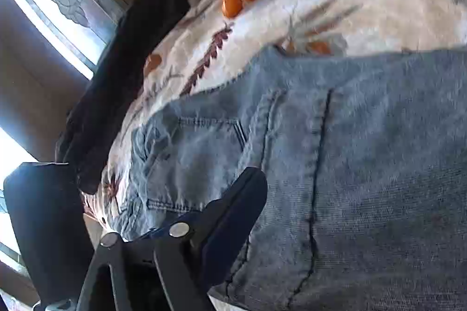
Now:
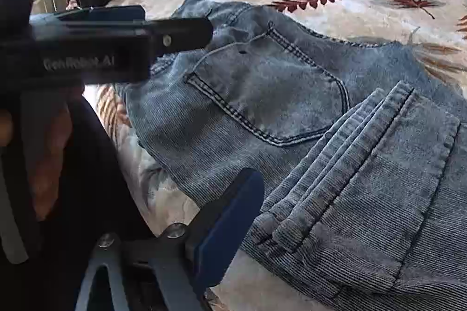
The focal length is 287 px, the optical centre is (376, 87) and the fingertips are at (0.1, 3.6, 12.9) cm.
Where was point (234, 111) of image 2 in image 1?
[181, 207]
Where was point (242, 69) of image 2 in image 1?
[170, 173]
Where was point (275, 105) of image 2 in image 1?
[201, 181]
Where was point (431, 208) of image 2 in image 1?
[314, 210]
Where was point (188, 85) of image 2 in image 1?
[150, 209]
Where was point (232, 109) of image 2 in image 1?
[179, 206]
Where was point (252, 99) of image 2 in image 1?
[185, 190]
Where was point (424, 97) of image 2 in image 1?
[293, 90]
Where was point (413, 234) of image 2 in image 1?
[308, 242]
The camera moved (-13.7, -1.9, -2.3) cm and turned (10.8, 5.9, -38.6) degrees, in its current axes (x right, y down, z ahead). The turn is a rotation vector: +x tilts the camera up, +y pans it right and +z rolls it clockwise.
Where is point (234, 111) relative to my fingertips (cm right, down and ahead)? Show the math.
In image 1: (181, 207)
Lens distortion: too large to triangulate
Depth by eye ≈ 19.4 cm
Right of the camera ≈ -10.6 cm
Down from the camera ≈ 1.8 cm
Offset = (right, down, depth) - fingertips = (-10.6, 1.8, 19.4) - (0.1, 3.6, 12.9) = (-10.7, -1.8, 6.5) cm
Between the fingers? no
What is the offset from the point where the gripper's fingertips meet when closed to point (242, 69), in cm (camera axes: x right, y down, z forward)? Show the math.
In image 1: (170, 173)
Lens distortion: too large to triangulate
Depth by eye ≈ 21.5 cm
Right of the camera ≈ -10.9 cm
Down from the camera ≈ -1.4 cm
Offset = (right, down, depth) - fingertips = (-10.9, -1.4, 21.5) - (0.1, 3.6, 12.9) = (-11.0, -5.0, 8.6) cm
Between the fingers? no
